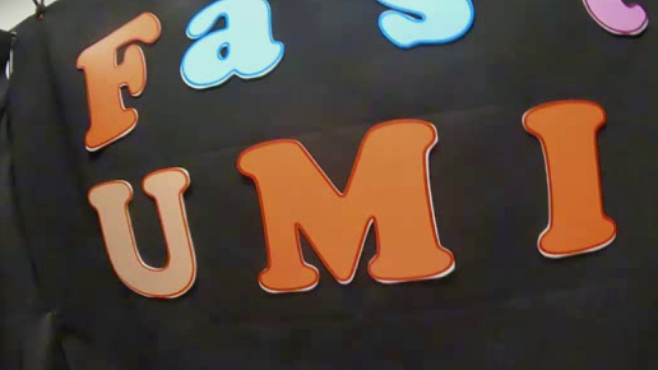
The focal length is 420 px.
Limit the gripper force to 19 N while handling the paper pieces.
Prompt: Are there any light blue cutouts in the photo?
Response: Yes, there are.

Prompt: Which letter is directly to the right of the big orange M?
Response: The letter I

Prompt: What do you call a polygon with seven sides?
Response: A heptagon

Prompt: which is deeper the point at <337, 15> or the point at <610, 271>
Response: The point at <337, 15>

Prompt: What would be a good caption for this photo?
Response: Colorful cutout letters are displayed on a dark fabric backdrop.

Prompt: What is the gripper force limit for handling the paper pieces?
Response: The gripper force limit is 19 N.

